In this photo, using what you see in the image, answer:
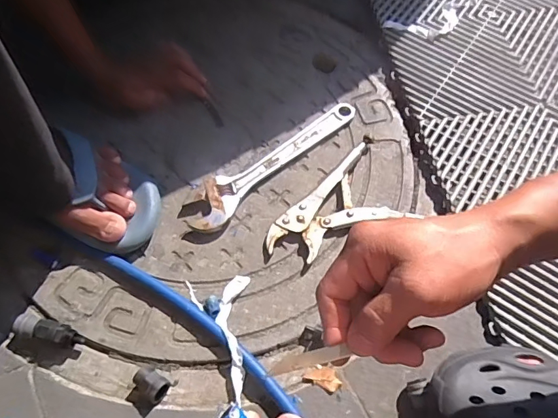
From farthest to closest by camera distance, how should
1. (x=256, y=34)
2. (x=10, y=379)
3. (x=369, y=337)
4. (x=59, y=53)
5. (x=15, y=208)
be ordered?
(x=256, y=34)
(x=59, y=53)
(x=15, y=208)
(x=10, y=379)
(x=369, y=337)

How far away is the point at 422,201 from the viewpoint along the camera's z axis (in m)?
0.63

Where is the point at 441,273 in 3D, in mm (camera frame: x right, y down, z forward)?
(97, 39, 270)

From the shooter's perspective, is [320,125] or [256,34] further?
[256,34]

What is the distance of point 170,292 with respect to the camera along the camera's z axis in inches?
21.19

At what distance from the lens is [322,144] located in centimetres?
66.5

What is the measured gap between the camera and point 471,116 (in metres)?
0.68

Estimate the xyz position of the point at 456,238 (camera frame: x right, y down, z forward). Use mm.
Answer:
(111, 18, 281)

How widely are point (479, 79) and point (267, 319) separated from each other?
0.51 meters

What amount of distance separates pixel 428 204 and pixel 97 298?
453mm

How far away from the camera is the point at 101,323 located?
53.3 centimetres

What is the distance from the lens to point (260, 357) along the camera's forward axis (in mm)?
519

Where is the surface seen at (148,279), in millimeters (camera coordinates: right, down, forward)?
(-160, 86, 549)

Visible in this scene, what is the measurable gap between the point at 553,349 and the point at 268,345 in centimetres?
32.6

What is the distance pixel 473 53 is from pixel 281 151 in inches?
14.45

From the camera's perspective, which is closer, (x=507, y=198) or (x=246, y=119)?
(x=507, y=198)

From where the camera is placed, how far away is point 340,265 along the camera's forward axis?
29.9cm

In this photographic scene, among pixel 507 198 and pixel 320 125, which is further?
pixel 320 125

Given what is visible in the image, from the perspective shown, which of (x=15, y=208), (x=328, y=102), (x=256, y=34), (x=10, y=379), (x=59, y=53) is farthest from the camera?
(x=256, y=34)

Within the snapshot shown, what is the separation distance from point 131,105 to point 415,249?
0.53 m

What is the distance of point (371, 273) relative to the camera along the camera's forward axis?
0.29m

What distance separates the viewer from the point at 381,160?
654mm
